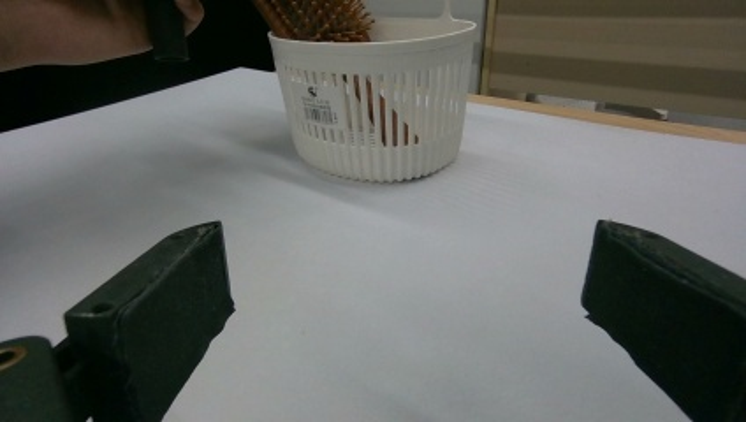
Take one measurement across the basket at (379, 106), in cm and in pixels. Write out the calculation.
Actual span ~ 14.0 cm
Edges: (286, 115), (467, 87)
Apparent span = sqrt((467 - 286)**2 + (115 - 87)**2) = 183 px
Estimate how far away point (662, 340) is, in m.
0.07
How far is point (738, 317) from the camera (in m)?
0.06
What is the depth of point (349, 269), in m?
0.21
